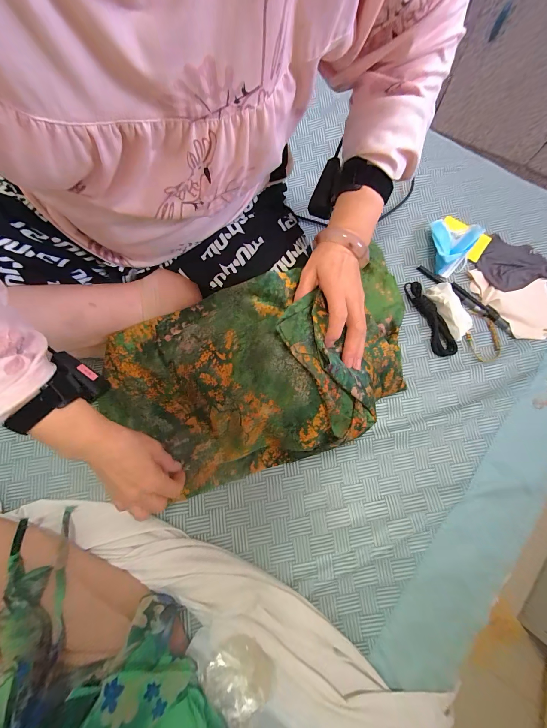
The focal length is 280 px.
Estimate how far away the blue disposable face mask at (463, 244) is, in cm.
48.7
